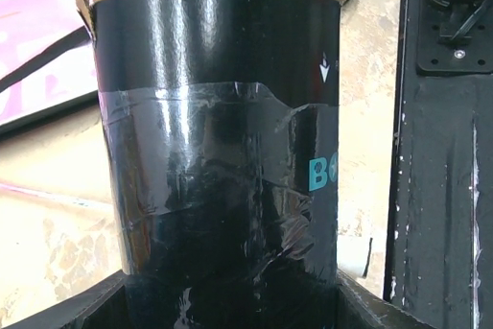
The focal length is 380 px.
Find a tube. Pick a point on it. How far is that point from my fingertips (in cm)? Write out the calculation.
Where the fingertips would meet: at (235, 273), depth ≈ 14.8 cm
Tube: at (222, 218), depth ≈ 8.4 cm
Forward = object depth - fingertip depth = 8.4 - 14.8 = -6.4 cm
Right of the fingertips ≈ 0.0 cm
Down from the fingertips ≈ -2.3 cm
Distance = √(forward² + right² + down²) = √((-6.4)² + 0.0² + (-2.3)²) = 6.8 cm
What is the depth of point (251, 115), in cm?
7.9
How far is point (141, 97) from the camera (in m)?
0.08
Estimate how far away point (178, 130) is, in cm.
7.9
